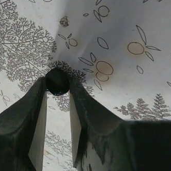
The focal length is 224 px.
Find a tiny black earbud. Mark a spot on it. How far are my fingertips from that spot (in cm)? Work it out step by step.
Where the fingertips would meet: pixel (58, 81), depth ≈ 14.9 cm
Tiny black earbud: pixel (57, 80), depth ≈ 14.8 cm
Forward = object depth - fingertip depth = 14.8 - 14.9 = -0.1 cm
Right of the fingertips ≈ 0.0 cm
Down from the fingertips ≈ -0.1 cm
Straight-line distance = √(forward² + right² + down²) = √((-0.1)² + 0.0² + (-0.1)²) = 0.1 cm
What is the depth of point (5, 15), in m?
0.14
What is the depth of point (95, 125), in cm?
7.0
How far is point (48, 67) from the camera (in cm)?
15.4
